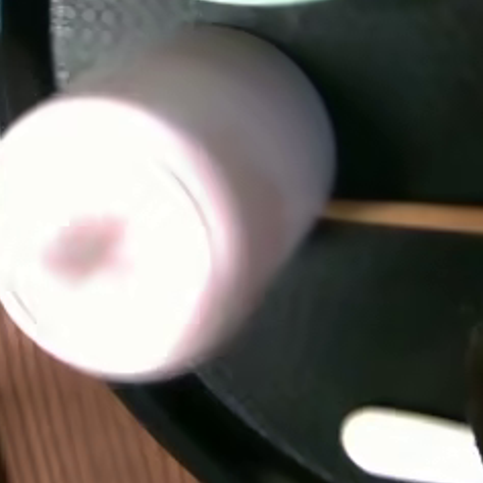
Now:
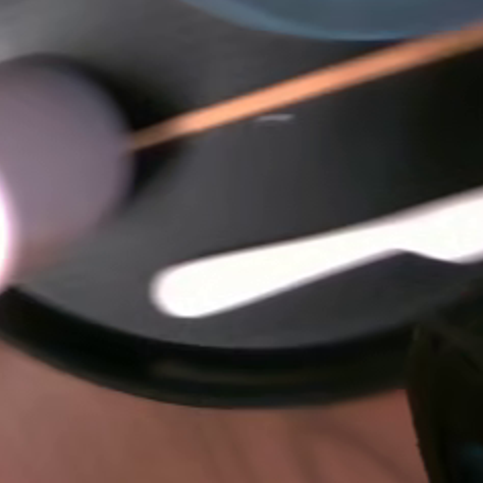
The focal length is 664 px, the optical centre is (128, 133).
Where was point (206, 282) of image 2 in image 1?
[403, 442]
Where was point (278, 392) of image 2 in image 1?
out of view
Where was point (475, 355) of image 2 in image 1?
on the gripper
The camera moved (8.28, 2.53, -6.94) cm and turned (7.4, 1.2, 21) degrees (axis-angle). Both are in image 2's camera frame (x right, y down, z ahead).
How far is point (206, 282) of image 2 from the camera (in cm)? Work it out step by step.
Same point in image 1: (403, 442)
Lens distortion: small
Corrected for the turn = (403, 442) rotated by (-7.4, -1.2, -21) degrees = (516, 421)
Shift in x = 516 - 206 = 310 px
Pixels from centre = 516 - 128 = 388 px
Depth = (focal length * move right - pixels from centre * move ahead) / shift = (664 * 8.28 - 388 * (-6.94)) / 310 = (5497.92 - (-2692.72)) / 310 = 8190.64 / 310 = 26.4 cm
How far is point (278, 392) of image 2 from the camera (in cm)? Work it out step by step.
Same point in image 1: out of view, so can't triangulate
Depth ~ 25.5 cm
